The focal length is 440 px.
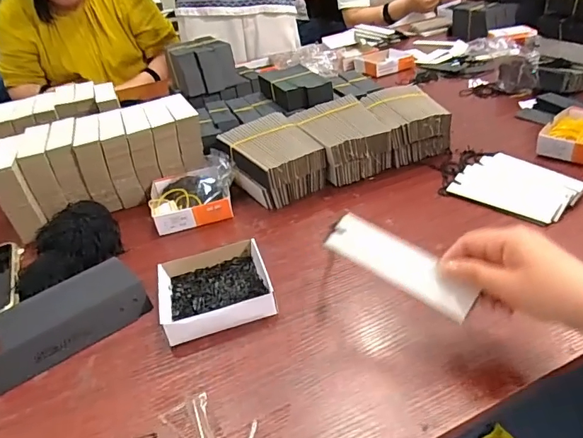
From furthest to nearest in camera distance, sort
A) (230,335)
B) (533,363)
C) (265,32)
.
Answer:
(265,32), (230,335), (533,363)

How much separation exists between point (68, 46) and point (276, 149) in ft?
3.48

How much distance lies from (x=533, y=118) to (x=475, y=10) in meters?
0.61

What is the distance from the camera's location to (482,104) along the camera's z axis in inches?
30.94

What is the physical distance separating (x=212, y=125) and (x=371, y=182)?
0.26 m

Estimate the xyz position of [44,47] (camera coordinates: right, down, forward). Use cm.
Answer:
(-70.7, -49.3, 131.6)

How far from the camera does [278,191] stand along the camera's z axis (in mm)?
580

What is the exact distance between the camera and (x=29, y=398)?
393 millimetres

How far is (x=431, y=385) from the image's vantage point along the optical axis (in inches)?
13.07

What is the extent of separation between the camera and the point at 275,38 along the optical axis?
1314mm

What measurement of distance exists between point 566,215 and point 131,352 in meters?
0.48

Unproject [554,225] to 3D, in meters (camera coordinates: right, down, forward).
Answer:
(0.289, 0.007, 0.473)

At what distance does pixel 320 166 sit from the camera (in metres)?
0.60

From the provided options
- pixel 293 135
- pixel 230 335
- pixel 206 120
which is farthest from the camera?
pixel 206 120

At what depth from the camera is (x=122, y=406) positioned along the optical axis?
14.42 inches

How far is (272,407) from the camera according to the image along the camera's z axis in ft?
1.13

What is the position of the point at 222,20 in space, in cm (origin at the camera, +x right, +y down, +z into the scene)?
(-18.9, -54.7, 123.7)

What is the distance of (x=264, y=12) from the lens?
49.72 inches

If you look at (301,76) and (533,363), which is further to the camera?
(301,76)

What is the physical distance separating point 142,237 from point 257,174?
6.67 inches

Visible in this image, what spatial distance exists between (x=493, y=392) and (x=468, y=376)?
2.0 cm

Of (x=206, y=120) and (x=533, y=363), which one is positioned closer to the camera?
(x=533, y=363)

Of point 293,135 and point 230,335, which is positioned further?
point 293,135
